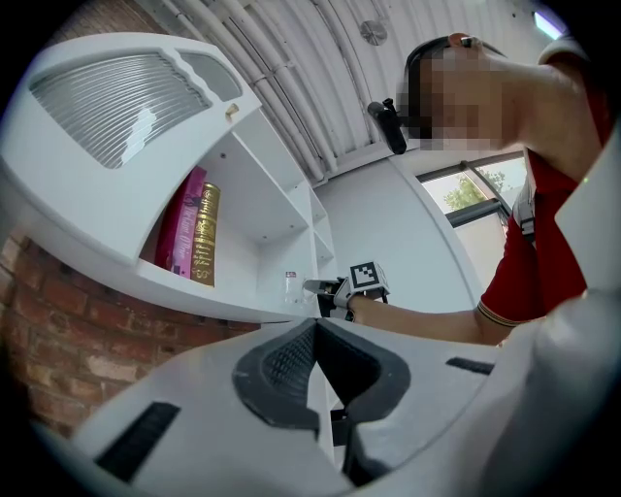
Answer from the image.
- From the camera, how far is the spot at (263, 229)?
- 0.540 meters.
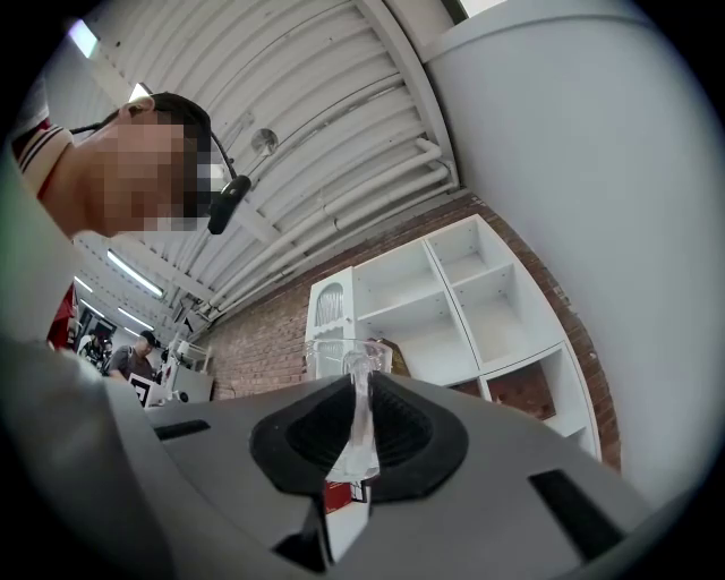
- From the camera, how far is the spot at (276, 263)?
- 1.696 meters.
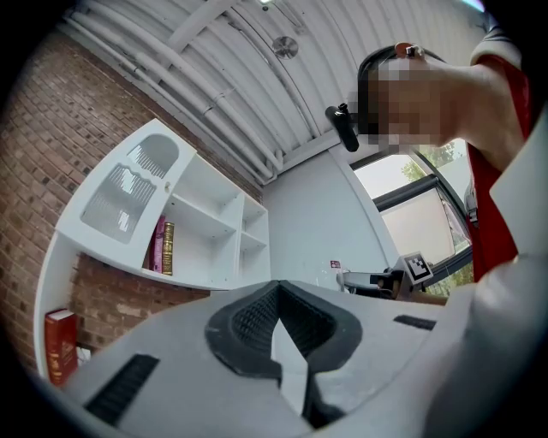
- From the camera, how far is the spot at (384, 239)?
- 0.783 meters.
